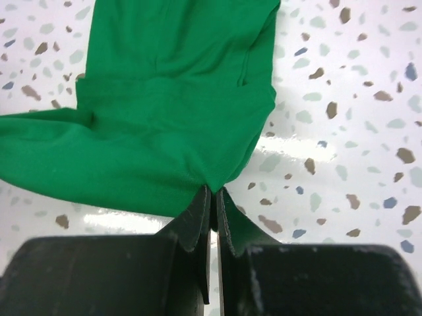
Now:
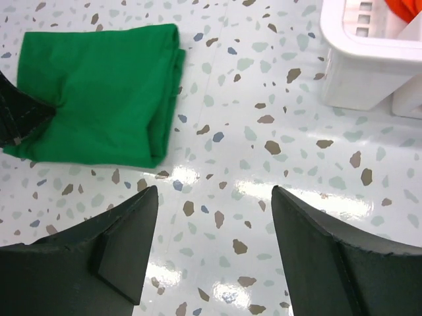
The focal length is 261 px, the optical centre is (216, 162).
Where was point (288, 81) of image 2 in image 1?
out of view
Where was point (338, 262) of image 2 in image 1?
on the gripper
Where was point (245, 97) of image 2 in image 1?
out of view
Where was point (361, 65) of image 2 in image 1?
out of view
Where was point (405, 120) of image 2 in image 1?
out of view
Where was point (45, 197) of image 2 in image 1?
[16, 58]
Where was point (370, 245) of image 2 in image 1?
on the gripper
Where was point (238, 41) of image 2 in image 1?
out of view
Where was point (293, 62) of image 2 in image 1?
out of view
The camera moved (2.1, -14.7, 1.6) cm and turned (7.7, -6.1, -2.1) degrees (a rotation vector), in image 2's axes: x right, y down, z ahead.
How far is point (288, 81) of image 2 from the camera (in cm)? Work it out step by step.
Match in image 1: out of view, so can't triangulate
Estimated depth ≈ 33.8 cm
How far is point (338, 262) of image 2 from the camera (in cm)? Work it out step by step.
Match in image 1: it moves with the camera, so can't triangulate
Estimated depth ≈ 6.9 cm
